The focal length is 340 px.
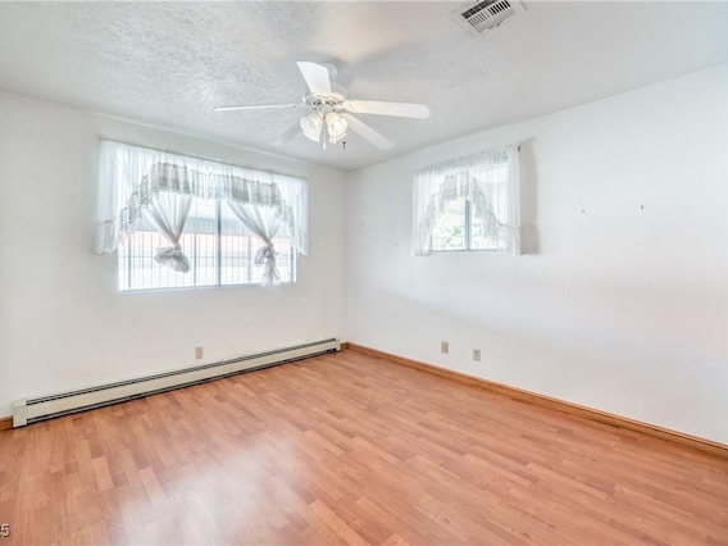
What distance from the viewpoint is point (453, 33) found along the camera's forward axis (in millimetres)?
1944

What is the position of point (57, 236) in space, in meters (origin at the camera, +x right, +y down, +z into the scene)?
(-2.50, -0.30, 2.67)

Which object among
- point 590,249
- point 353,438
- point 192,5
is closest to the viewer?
point 192,5

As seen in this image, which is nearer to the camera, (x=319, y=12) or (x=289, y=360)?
(x=319, y=12)

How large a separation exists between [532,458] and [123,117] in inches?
163

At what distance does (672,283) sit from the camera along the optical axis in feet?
8.20

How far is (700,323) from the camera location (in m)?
2.41

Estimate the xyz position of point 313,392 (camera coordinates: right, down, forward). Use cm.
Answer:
(-49, 113, 324)

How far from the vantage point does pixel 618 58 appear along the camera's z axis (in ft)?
7.26

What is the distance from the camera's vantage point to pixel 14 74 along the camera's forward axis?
222 centimetres

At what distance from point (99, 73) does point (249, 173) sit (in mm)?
1653

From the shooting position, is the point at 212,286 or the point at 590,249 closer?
the point at 590,249

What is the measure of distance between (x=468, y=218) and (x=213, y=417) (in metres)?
2.99

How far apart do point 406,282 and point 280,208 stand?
5.76 ft

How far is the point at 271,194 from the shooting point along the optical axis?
3.94 m

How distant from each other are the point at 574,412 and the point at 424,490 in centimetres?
170

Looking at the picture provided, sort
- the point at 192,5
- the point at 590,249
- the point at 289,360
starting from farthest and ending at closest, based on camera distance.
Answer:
1. the point at 289,360
2. the point at 590,249
3. the point at 192,5

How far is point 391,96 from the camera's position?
2595 millimetres

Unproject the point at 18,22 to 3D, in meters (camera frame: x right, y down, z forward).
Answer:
(-1.85, -1.34, 1.74)

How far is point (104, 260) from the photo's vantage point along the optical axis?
9.50 feet

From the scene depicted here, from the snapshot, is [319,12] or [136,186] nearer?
[319,12]

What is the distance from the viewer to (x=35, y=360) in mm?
2570

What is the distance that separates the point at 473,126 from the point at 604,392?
2.52 metres
